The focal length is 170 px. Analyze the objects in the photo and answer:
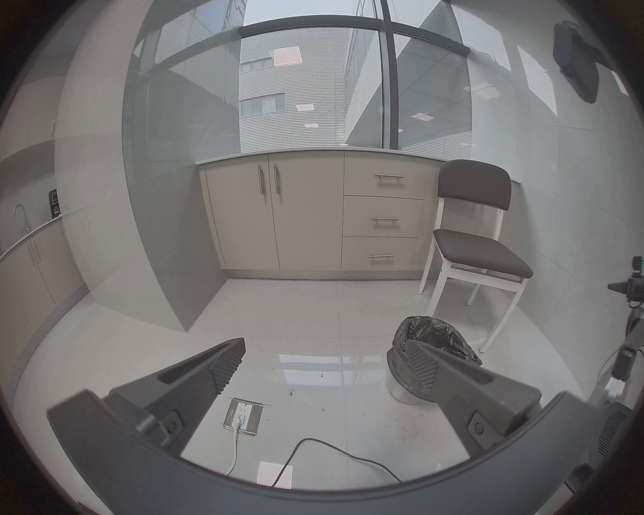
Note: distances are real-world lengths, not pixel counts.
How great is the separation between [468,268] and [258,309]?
0.992 meters

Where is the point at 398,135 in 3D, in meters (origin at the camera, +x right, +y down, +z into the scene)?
(0.584, -0.922, 1.080)

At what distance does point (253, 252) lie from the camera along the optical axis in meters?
1.006

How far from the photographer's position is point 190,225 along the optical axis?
0.758 m

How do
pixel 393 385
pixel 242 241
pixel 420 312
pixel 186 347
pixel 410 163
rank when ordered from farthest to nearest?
pixel 242 241 > pixel 420 312 > pixel 410 163 > pixel 186 347 > pixel 393 385

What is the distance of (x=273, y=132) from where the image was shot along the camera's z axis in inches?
44.61

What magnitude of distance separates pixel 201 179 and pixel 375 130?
1224 mm

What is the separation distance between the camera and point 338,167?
0.783 meters

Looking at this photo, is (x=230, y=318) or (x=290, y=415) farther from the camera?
(x=230, y=318)

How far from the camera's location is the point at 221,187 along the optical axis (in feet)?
2.713

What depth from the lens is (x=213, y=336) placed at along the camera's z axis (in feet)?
2.326

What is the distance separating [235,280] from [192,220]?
518mm

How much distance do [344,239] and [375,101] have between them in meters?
1.079

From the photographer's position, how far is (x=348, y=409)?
460 mm

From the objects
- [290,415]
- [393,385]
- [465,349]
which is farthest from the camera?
[393,385]

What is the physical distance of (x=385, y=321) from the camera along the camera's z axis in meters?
0.822

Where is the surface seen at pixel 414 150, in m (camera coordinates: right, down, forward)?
(0.724, -0.837, 1.124)

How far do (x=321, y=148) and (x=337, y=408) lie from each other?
1.058 metres

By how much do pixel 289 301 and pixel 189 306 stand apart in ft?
1.805

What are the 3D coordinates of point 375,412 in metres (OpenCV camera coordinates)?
(0.178, 0.516, 0.442)

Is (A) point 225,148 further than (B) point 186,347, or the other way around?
(A) point 225,148

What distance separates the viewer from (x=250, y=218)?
909 millimetres

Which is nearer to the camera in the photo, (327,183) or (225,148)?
(327,183)
